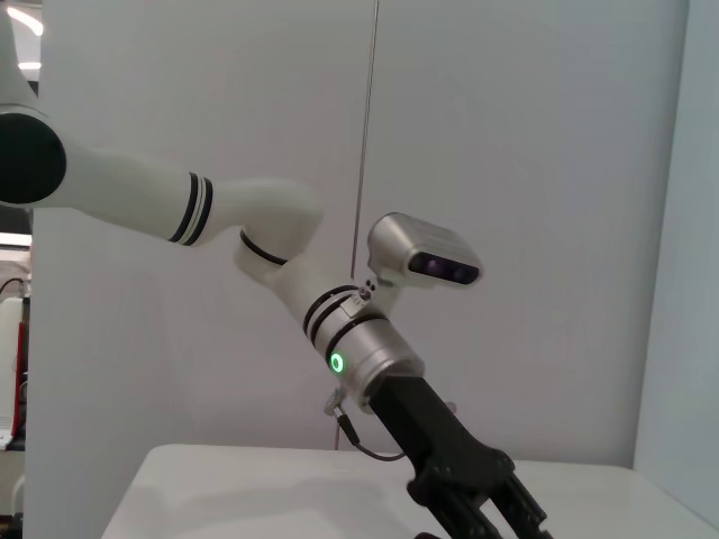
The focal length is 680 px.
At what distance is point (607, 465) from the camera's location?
0.800 metres

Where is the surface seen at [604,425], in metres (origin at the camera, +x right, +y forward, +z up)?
(0.280, 0.807, -0.181)

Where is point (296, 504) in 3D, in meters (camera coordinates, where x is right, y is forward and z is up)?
(-0.063, 0.605, -0.207)

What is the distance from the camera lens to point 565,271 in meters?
0.795

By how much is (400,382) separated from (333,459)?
317mm

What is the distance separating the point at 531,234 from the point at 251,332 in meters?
0.340

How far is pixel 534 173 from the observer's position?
2.571 ft

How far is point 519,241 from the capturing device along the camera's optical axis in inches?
31.03

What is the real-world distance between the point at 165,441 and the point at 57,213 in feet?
0.892

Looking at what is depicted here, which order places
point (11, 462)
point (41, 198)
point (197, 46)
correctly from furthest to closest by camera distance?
point (11, 462), point (197, 46), point (41, 198)

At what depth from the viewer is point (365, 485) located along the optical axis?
0.659 meters

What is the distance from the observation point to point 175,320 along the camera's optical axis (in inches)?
29.50

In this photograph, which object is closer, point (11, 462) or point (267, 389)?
point (267, 389)

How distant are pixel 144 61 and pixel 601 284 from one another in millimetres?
569

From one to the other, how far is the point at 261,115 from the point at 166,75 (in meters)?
0.107

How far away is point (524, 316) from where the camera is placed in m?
0.796

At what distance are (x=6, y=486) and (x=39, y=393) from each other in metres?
1.784

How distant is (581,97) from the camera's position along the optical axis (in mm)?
784

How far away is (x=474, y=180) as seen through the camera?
30.56 inches

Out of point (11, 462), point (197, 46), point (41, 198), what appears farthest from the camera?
point (11, 462)

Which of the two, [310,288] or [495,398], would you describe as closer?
[310,288]

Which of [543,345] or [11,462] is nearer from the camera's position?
[543,345]

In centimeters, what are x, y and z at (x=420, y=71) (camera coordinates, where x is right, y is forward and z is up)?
(6.0, 76.2, 22.3)
